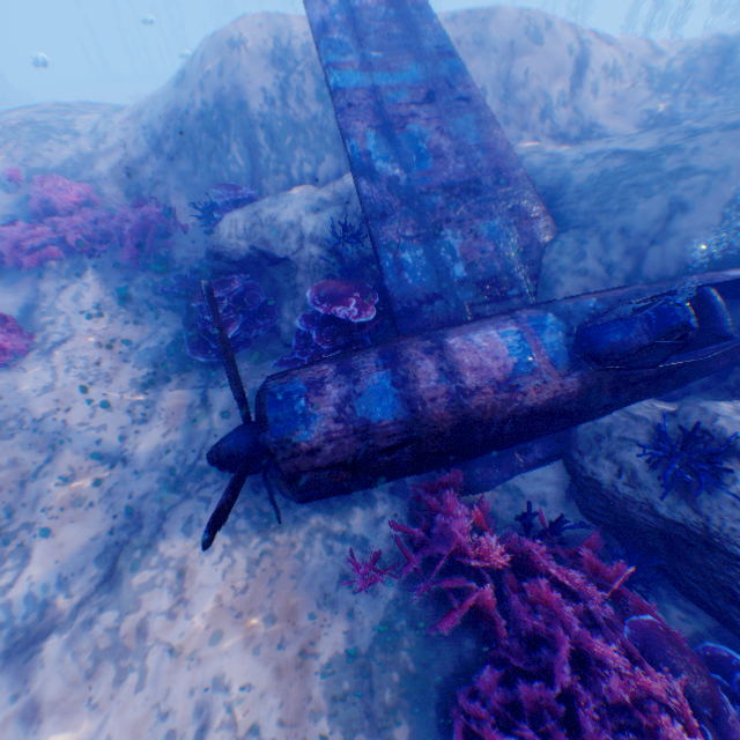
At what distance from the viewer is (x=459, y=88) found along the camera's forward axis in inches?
211

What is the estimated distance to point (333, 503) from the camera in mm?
4215

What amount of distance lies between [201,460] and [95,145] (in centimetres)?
864

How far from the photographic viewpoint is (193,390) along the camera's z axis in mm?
5387

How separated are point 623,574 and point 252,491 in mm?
3869

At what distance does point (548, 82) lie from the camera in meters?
7.23

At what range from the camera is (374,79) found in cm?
519

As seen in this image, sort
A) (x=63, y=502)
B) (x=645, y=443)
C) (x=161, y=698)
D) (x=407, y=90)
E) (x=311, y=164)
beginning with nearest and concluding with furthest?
(x=161, y=698)
(x=645, y=443)
(x=63, y=502)
(x=407, y=90)
(x=311, y=164)

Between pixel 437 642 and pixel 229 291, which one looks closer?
pixel 437 642

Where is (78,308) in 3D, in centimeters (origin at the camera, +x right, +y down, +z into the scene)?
(-528, -112, 669)

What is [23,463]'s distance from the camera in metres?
4.50

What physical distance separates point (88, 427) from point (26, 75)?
9485 centimetres

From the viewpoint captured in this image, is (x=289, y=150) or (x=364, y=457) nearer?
(x=364, y=457)

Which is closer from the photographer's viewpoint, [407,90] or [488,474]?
[488,474]

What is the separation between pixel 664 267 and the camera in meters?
4.53

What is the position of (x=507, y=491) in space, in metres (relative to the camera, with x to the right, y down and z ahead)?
(1.58, 1.41, 4.27)

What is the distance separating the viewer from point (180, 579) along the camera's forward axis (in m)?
3.64

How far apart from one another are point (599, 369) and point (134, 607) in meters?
4.85

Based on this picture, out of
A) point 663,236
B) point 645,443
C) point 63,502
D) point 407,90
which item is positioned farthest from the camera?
point 407,90

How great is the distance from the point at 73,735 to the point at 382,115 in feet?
23.5

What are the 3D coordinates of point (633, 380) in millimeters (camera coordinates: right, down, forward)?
(2529, 106, 3557)

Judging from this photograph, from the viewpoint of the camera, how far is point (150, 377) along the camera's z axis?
5.62 meters

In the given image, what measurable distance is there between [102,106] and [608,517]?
625 inches
